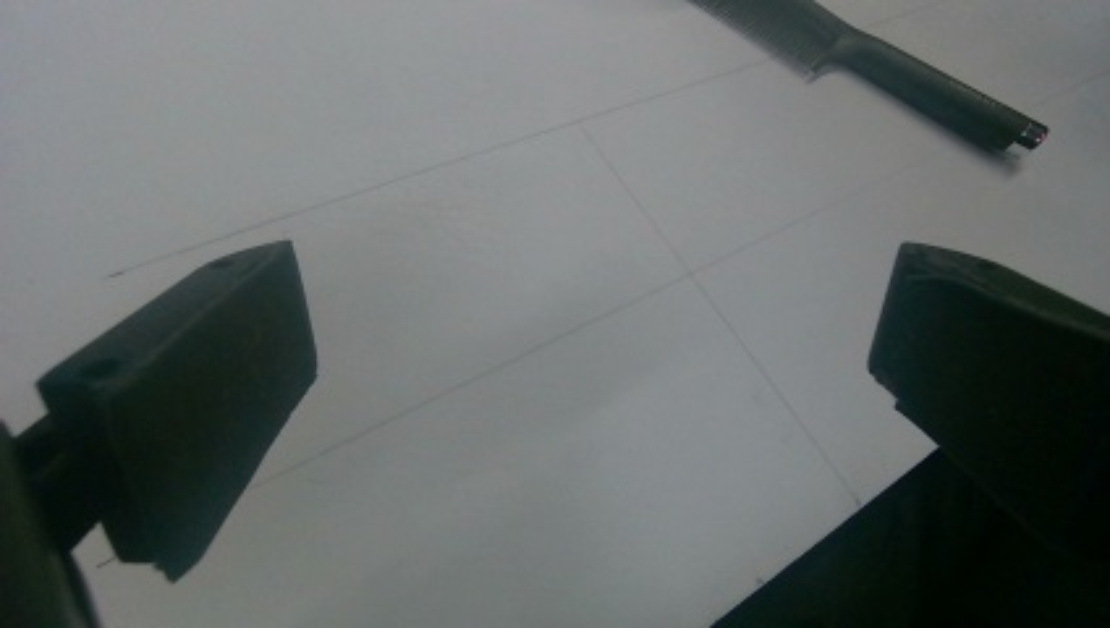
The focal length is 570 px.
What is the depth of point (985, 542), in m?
0.200
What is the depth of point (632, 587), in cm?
17.9
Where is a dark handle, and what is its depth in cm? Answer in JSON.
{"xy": [956, 105], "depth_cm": 29.7}
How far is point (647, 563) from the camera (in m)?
0.184
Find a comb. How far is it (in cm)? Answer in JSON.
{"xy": [791, 27], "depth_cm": 31.8}
